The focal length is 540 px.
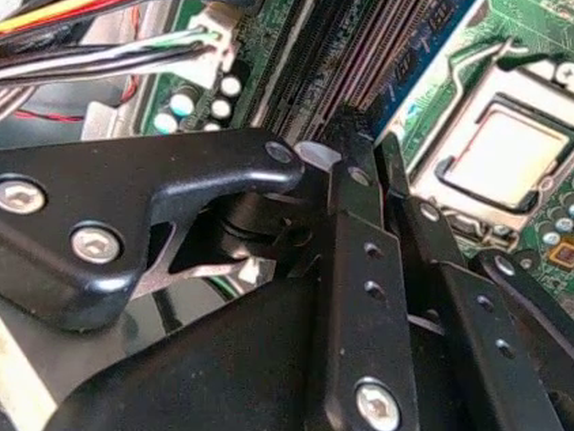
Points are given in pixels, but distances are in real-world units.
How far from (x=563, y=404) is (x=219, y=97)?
0.127 meters

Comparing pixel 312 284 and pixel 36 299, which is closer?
pixel 36 299

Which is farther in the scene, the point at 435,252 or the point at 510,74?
the point at 510,74

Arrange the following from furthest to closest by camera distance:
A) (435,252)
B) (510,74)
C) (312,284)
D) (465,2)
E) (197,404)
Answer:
1. (510,74)
2. (465,2)
3. (435,252)
4. (312,284)
5. (197,404)

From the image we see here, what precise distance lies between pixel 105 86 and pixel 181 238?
0.395ft

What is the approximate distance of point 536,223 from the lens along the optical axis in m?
0.196

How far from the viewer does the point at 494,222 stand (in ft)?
0.645

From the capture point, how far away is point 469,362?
84 millimetres

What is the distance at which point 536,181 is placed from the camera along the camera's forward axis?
0.184 meters

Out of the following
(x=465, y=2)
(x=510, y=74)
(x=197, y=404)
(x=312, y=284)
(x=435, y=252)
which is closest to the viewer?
(x=197, y=404)

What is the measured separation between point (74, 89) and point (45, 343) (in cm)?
15.4

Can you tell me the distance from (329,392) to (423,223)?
2.60 inches

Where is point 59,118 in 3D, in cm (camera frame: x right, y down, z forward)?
(-8.7, -3.7, 20.9)

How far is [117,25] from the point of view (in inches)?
7.39

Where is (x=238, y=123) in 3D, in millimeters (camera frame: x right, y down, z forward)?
(-16, -31, 181)

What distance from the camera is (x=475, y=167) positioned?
183 mm

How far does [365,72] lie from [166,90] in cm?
6.6

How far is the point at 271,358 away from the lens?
7.6cm

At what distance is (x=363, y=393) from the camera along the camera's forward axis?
69 millimetres

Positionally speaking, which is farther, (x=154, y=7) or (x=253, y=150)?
(x=154, y=7)

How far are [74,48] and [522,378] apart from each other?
118mm

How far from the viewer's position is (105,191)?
0.274 feet

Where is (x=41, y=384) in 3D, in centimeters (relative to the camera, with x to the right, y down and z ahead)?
(-2.9, 2.0, 6.7)
